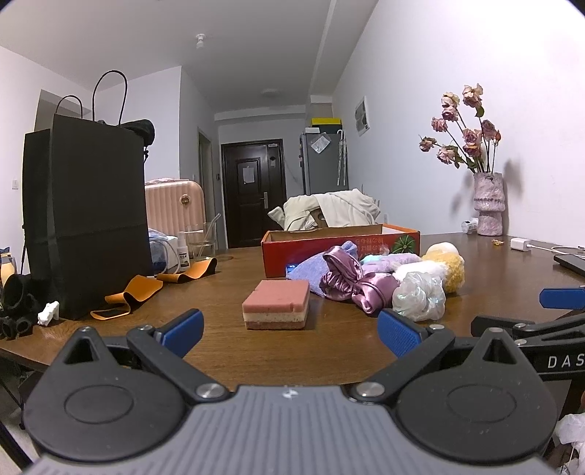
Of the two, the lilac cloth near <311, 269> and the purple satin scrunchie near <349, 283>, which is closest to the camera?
the purple satin scrunchie
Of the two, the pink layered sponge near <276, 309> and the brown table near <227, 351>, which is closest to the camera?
the brown table
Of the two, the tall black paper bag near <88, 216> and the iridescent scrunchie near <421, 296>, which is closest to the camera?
the iridescent scrunchie
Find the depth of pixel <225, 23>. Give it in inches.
77.0 inches
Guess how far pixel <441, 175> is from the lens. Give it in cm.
128.9 centimeters
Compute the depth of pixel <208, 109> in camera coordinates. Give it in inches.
155.5 inches
